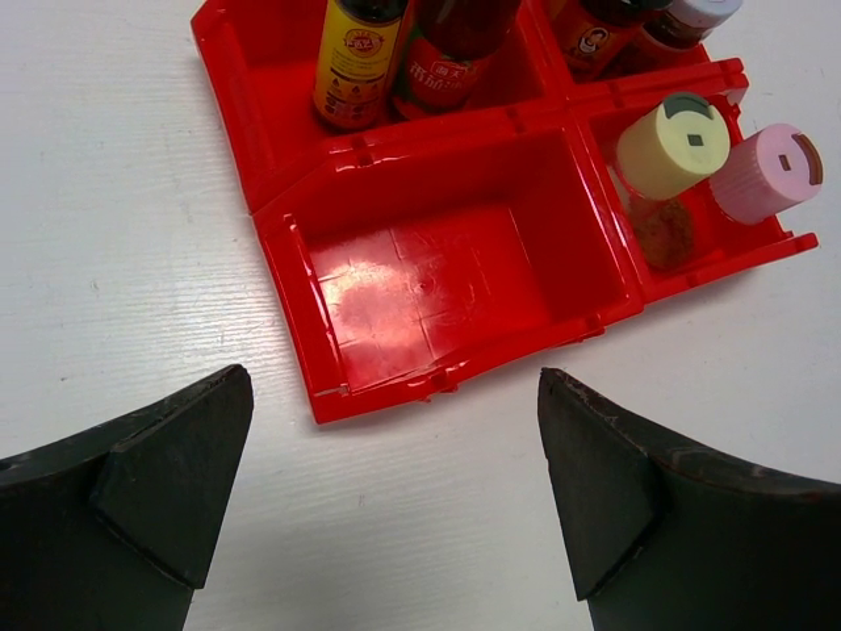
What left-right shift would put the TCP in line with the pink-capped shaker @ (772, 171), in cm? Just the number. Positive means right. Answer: 19.7
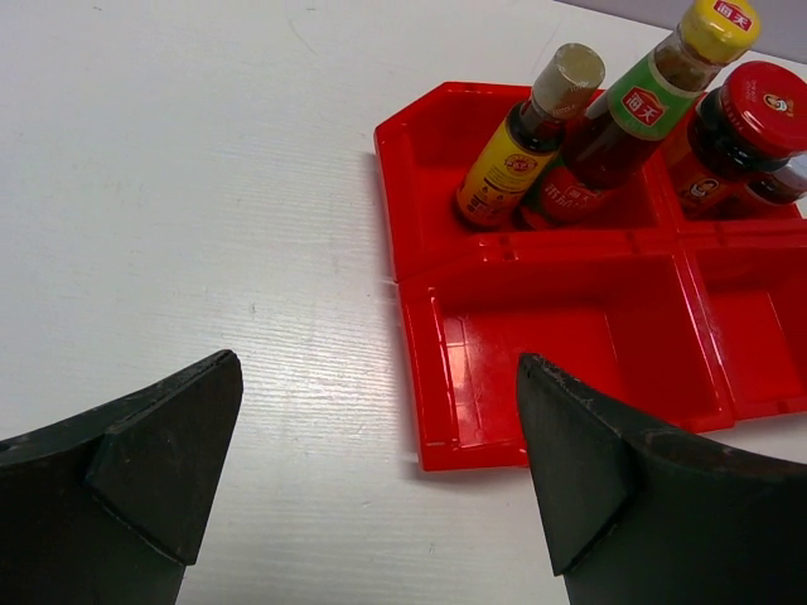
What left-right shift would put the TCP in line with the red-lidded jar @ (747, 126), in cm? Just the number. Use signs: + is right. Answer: 20.9
